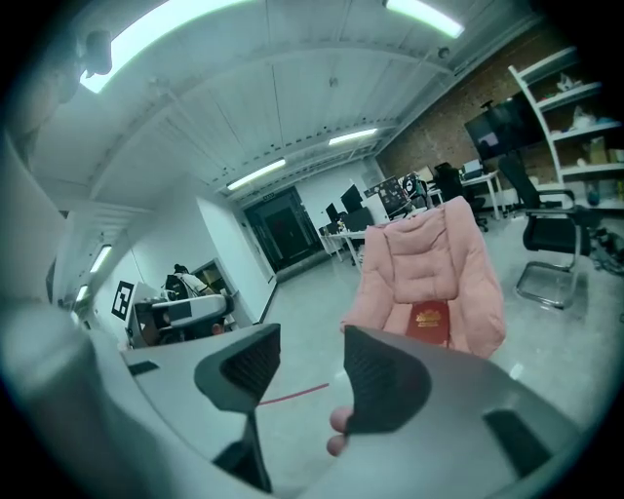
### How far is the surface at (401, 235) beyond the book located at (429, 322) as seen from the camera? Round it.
approximately 0.3 m

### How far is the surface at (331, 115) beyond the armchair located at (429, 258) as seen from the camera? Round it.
approximately 1.5 m

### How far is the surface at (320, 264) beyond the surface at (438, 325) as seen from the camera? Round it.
approximately 3.6 m

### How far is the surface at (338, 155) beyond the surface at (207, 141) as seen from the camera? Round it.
approximately 2.1 m

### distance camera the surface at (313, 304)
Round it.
approximately 2.2 m

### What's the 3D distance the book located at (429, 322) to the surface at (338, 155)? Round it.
approximately 4.3 m

